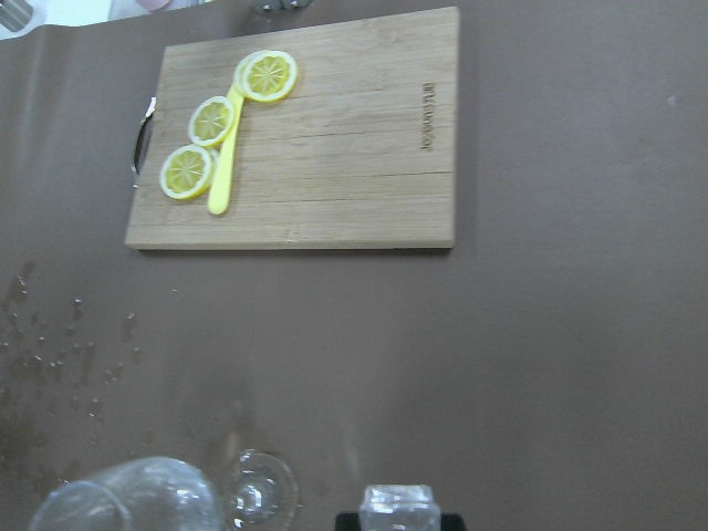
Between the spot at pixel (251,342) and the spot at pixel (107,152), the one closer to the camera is the spot at pixel (251,342).
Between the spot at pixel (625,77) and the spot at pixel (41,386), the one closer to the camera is the spot at pixel (625,77).
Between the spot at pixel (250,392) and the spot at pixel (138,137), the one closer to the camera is the spot at pixel (250,392).
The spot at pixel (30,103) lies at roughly 0.650m from the camera.
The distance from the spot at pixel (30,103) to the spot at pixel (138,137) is 0.194m.
